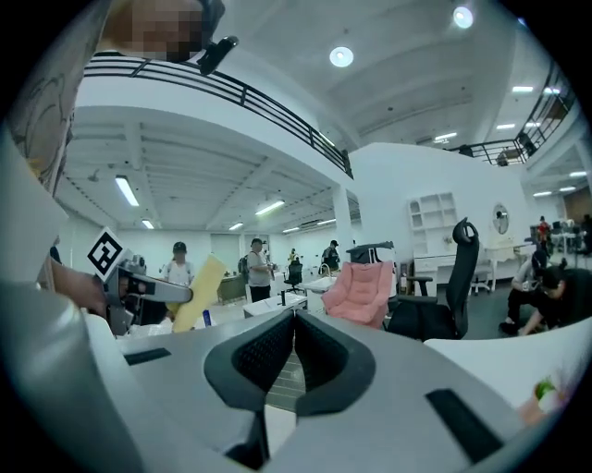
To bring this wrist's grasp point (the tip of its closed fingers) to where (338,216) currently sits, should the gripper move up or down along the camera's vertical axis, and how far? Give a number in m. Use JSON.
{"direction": "up", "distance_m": 0.532}

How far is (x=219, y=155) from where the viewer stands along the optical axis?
1.789 m

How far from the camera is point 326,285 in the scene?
215.8 centimetres

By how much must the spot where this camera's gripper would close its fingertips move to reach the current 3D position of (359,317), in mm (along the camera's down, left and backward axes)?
(641, -572, -976)

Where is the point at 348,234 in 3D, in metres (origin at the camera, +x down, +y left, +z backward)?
(-0.107, -1.038, -2.659)

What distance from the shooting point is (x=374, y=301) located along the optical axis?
108.7 centimetres

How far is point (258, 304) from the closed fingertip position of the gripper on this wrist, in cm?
168.4

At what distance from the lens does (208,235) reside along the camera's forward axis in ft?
16.945

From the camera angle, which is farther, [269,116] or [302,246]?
[302,246]

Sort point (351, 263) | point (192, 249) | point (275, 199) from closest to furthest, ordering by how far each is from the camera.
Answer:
point (351, 263), point (275, 199), point (192, 249)

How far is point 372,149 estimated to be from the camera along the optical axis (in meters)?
3.029

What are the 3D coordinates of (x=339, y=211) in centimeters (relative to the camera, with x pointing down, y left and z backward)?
(-59.3, -91.4, -278.4)

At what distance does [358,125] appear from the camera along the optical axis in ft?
15.248

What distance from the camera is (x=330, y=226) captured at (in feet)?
18.229

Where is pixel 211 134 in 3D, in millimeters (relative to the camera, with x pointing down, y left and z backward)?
(-1127, 903, -1140)

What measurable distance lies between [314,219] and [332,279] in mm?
3423

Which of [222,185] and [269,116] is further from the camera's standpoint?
[222,185]

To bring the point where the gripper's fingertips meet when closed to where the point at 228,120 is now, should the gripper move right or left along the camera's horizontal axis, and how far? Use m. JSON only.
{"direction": "left", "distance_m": 0.709}

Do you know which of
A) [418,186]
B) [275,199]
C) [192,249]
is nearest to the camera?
[418,186]

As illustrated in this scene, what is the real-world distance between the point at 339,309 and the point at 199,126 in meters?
2.323

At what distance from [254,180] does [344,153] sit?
314.7 cm

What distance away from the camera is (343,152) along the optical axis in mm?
3806

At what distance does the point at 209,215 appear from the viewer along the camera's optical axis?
14.111ft

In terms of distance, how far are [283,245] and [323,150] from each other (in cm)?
377.0

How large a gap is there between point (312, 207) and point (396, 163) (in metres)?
2.851

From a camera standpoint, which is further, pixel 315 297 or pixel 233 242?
pixel 233 242

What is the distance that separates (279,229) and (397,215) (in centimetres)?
396.3
